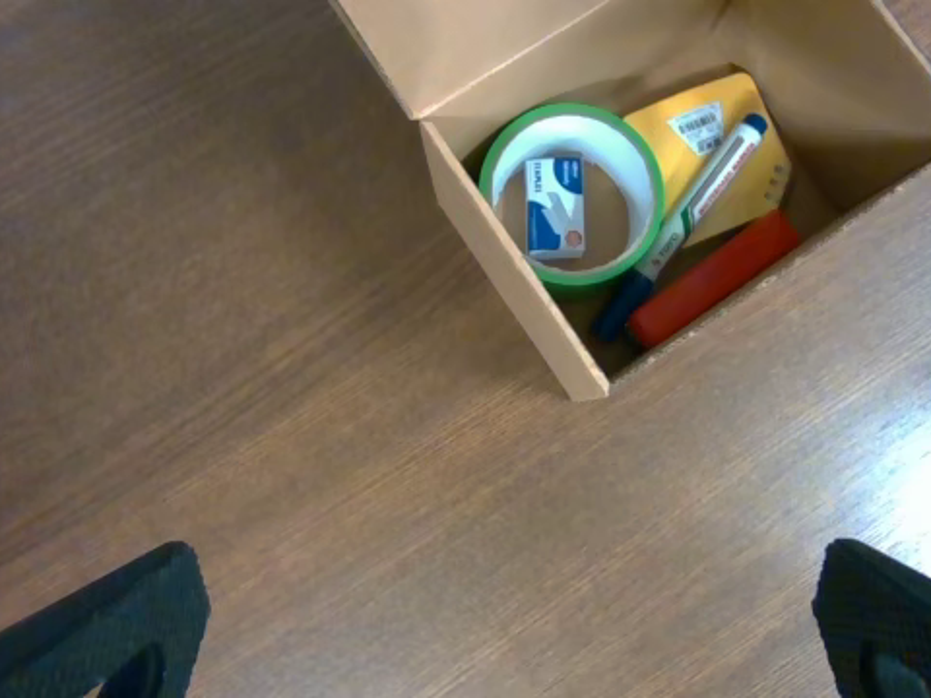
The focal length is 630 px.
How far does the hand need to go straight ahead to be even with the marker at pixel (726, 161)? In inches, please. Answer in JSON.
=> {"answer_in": 10.8}
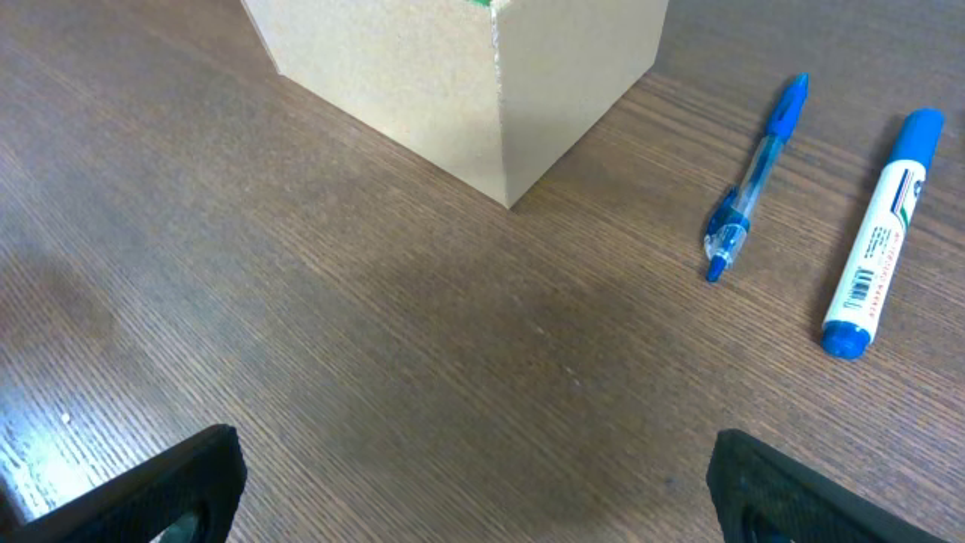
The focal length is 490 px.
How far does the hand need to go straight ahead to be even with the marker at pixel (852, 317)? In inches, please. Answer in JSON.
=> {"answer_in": 3.3}
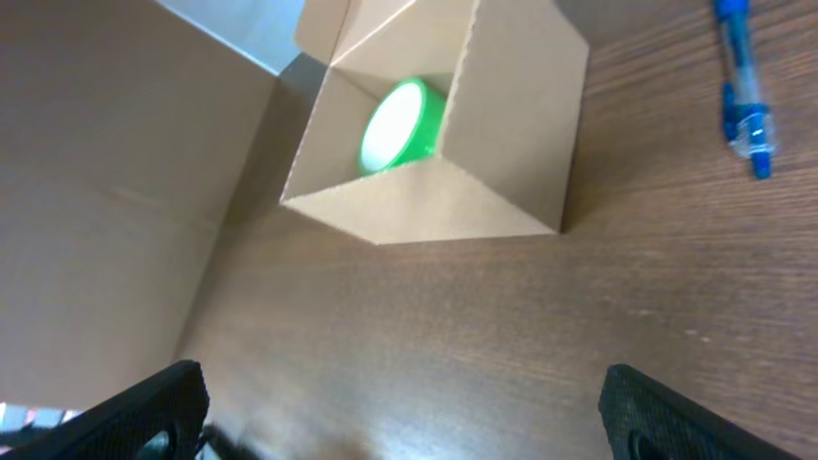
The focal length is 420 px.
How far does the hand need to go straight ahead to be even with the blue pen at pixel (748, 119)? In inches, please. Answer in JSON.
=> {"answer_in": 4.4}
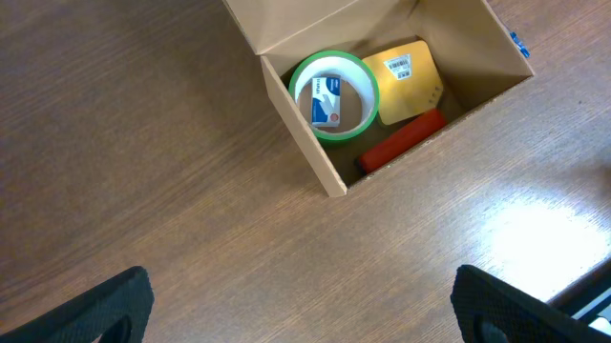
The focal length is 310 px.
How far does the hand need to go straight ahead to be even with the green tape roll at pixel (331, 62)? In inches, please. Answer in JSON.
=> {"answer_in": 10.3}
